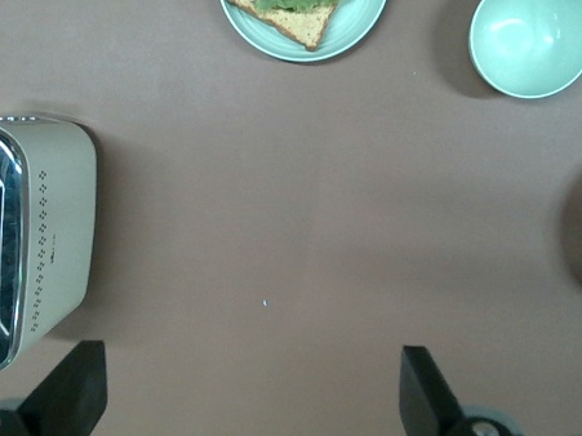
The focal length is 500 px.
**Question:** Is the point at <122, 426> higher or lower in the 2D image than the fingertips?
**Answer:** Lower.

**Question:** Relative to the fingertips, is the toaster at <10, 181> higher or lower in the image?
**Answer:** Higher.

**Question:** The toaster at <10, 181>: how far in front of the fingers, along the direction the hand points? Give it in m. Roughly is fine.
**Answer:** About 0.29 m.

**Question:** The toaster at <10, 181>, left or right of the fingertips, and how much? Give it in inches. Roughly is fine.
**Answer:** 10 in to the left.

